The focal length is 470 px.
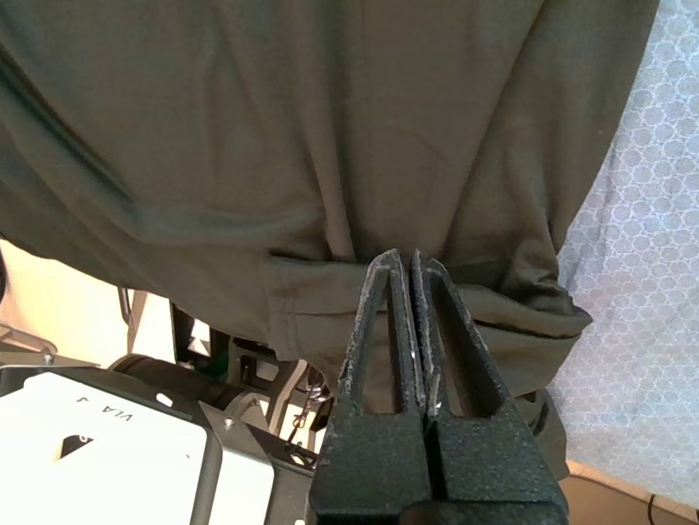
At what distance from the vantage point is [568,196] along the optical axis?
0.618 feet

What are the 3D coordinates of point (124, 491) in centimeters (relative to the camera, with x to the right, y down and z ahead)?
(-18.5, 18.9, 39.1)

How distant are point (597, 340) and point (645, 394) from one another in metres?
0.043

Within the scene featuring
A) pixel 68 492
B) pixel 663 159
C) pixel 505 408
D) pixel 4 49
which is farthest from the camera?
pixel 68 492

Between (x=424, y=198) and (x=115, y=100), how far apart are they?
0.549 ft

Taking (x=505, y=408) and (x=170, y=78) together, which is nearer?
(x=505, y=408)

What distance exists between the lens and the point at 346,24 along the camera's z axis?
190 mm

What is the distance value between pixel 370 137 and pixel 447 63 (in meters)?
0.045

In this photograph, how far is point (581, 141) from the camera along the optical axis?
0.587ft

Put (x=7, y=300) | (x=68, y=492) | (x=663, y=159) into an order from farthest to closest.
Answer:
(x=7, y=300) → (x=68, y=492) → (x=663, y=159)

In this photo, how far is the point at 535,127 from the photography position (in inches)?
7.25

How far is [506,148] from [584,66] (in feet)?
0.133

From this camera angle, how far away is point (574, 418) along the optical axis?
255 millimetres

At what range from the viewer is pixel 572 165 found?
0.183m

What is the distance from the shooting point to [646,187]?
0.605 feet

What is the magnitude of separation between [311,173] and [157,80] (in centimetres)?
9.0

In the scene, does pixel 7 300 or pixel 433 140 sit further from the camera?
pixel 7 300

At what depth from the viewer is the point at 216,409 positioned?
1.565 feet

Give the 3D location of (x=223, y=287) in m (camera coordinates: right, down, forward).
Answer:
(-0.075, 0.015, 0.286)

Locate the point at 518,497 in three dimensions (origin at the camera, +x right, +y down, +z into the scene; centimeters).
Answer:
(2.4, 3.4, 6.6)

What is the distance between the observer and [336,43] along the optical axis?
19.4 cm

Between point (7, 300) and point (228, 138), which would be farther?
point (7, 300)
